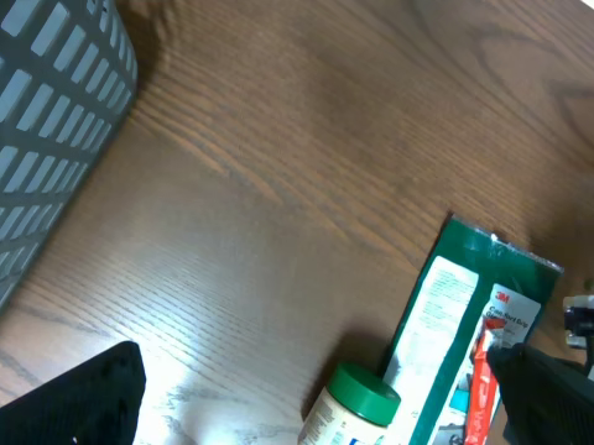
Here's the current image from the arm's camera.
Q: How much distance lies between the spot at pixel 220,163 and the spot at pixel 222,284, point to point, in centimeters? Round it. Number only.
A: 11
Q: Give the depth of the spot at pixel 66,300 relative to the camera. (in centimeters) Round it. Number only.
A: 37
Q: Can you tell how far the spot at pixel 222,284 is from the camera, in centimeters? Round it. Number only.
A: 39
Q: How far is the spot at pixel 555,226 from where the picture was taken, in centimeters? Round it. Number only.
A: 42
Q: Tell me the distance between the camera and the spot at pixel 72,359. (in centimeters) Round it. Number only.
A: 37
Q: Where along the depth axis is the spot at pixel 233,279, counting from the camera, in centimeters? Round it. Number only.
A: 39
